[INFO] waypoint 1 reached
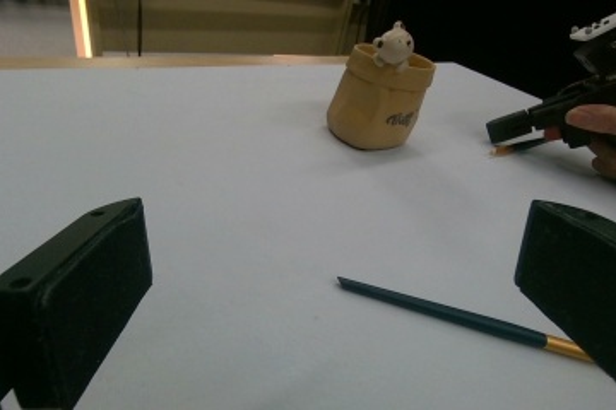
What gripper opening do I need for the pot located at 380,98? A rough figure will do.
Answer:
approximately 8 cm
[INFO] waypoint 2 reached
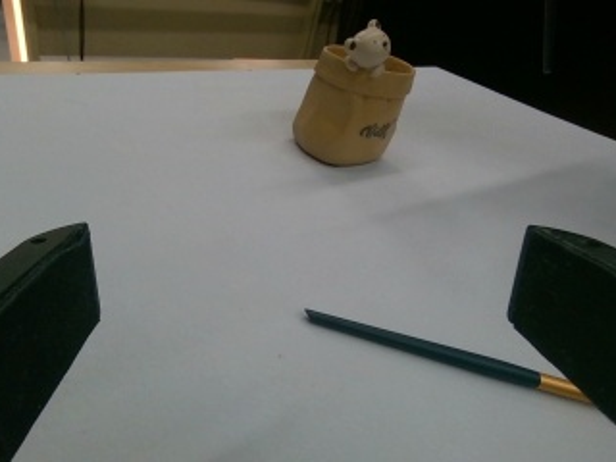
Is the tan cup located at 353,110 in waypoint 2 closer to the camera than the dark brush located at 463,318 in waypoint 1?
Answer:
no
